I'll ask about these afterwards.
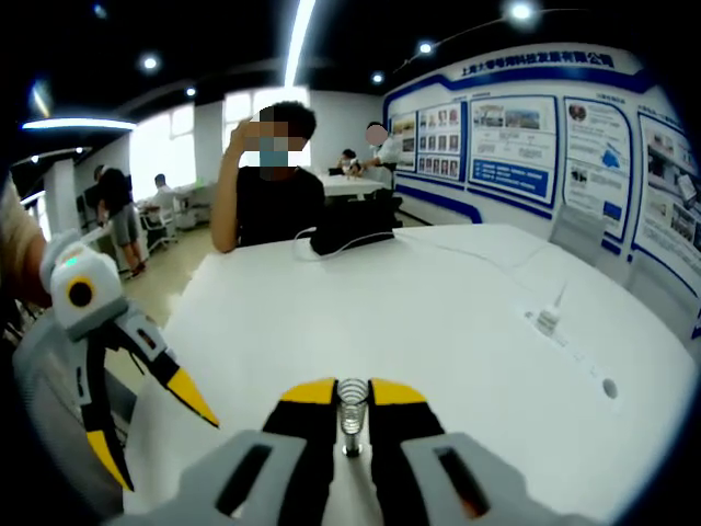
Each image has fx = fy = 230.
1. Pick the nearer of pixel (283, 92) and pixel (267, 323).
Pixel (267, 323).
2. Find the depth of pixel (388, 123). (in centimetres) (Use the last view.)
Maybe 381.9 cm.
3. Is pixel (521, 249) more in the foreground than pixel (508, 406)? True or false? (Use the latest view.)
false
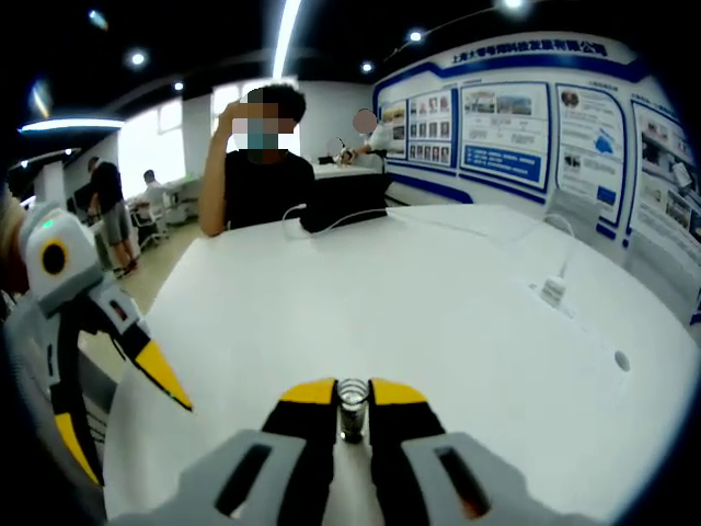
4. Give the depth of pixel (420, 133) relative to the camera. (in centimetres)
Depth: 281.6 cm.
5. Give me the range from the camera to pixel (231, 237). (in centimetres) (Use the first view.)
It's 55.4 cm away.
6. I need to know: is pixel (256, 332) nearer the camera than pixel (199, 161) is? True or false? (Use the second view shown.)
true
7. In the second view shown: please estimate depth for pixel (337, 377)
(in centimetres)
The depth is 18.4 cm.
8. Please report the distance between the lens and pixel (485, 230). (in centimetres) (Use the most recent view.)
Around 52.1 cm.
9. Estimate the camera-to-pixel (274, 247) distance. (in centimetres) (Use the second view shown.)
Depth: 43.2 cm.
